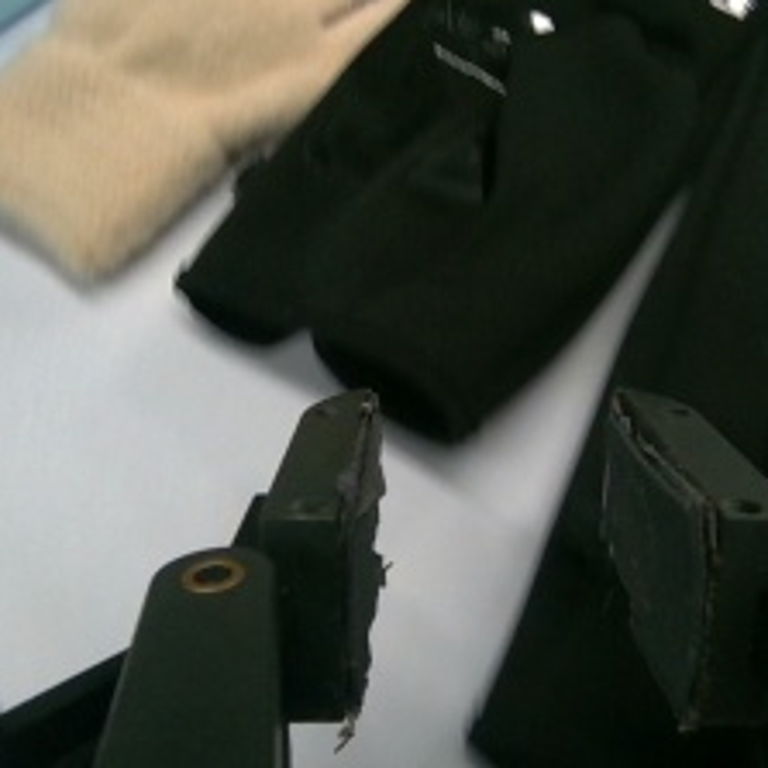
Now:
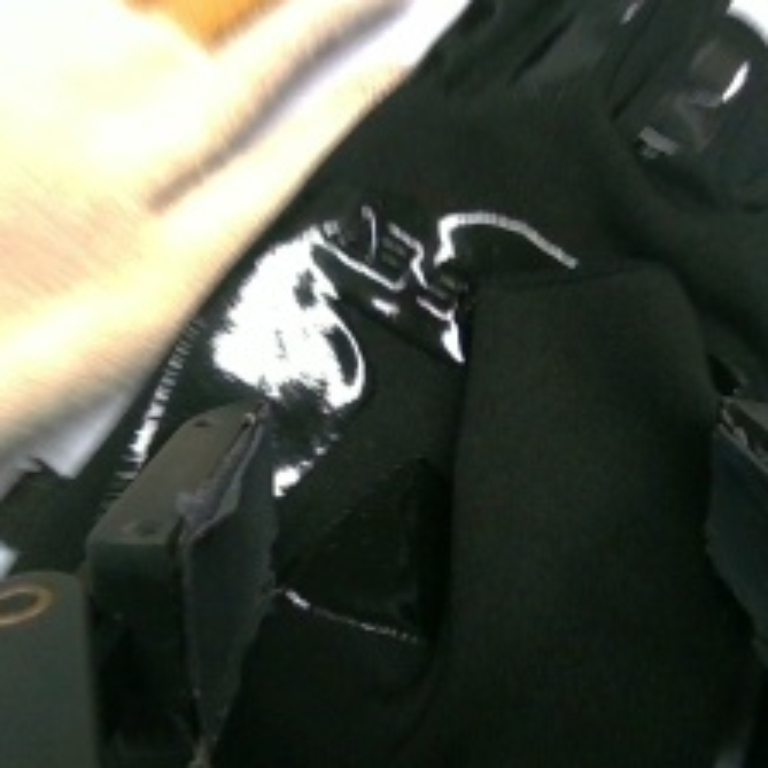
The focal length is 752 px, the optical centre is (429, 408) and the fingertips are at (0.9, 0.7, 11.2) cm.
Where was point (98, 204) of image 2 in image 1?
[293, 17]
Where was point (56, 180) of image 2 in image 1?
[270, 5]
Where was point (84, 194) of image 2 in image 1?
[286, 11]
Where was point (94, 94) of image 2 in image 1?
out of view
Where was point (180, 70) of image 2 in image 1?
out of view
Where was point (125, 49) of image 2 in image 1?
out of view
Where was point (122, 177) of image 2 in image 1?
[306, 4]
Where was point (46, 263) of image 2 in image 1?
[265, 49]
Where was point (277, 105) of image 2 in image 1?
out of view
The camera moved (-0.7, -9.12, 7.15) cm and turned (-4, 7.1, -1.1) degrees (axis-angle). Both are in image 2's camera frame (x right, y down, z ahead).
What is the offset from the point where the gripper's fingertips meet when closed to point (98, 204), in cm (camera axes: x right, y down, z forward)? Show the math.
Same point in image 1: (293, 17)
Lens distortion: small
Corrected for the turn = (293, 17) rotated by (4, -7.1, 1.1) degrees = (195, -70)
Disparity in y = -70 - 204 = -274 px
Pixels from centre = -70 - 408 = -478 px
Depth = (focal length * move down - pixels from centre * move ahead) / disparity = (752 * (-9.12) - (-478) * 7.15) / (-274) = (-6858.24 - (-3417.7)) / (-274) = -3440.54 / (-274) = 12.6 cm
Right of the camera = (x - centre x) * depth / focal length = (98 - 429) * 12.6 / 752 = -5.5 cm
Down from the camera = (y - centre y) * depth / focal length = (204 - 408) * 12.6 / 752 = -3.4 cm
From the fingertips = (right, down, depth) - fingertips = (-5.5, -3.4, 12.6) - (0.9, 0.7, 11.2) = (-6.4, -4.1, 1.4) cm
Between the fingers? no
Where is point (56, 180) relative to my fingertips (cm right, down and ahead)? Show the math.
Same point in image 1: (270, 5)
Lens distortion: small
Corrected for the turn = (270, 5) rotated by (4, -7.1, 1.1) degrees = (169, -86)
Disparity in y = -86 - 180 = -266 px
Pixels from centre = -86 - 408 = -494 px
Depth = (focal length * move down - pixels from centre * move ahead) / disparity = (752 * (-9.12) - (-494) * 7.15) / (-266) = (-6858.24 - (-3532.1)) / (-266) = -3326.14 / (-266) = 12.5 cm
Right of the camera = (x - centre x) * depth / focal length = (56 - 429) * 12.5 / 752 = -6.2 cm
Down from the camera = (y - centre y) * depth / focal length = (180 - 408) * 12.5 / 752 = -3.8 cm
From the fingertips = (right, down, depth) - fingertips = (-6.2, -3.8, 12.5) - (0.9, 0.7, 11.2) = (-7.1, -4.5, 1.3) cm
Between the fingers? no
